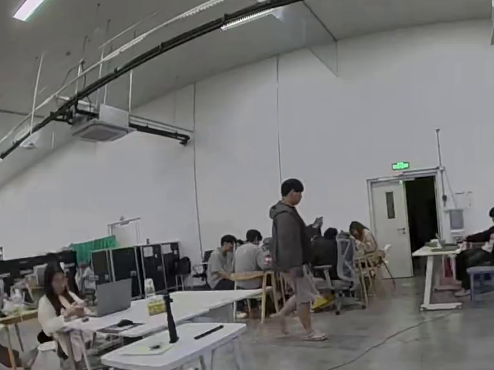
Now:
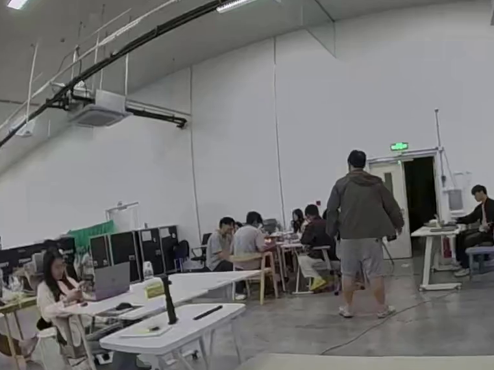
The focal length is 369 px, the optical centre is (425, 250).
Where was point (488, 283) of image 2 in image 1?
[489, 303]
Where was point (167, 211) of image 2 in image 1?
[168, 227]
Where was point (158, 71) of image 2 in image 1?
[162, 88]
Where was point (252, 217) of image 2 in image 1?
[253, 235]
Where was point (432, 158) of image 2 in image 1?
[433, 177]
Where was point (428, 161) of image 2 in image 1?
[429, 180]
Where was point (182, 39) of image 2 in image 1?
[185, 56]
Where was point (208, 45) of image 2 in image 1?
[212, 63]
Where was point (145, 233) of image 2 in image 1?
[147, 249]
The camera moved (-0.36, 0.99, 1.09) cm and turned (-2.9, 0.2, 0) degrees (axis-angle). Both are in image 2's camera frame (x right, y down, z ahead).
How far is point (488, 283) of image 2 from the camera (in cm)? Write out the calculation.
Same point in image 1: (489, 303)
Lens distortion: small
Corrected for the turn = (489, 303) rotated by (2.9, -0.2, 0) degrees = (487, 284)
Disparity in x = 487 - 488 = -1 px, too small to triangulate
Depth ≈ 492.2 cm
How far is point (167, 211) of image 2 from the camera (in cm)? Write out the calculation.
Same point in image 1: (168, 227)
Lens distortion: too large to triangulate
Depth ≈ 803.0 cm
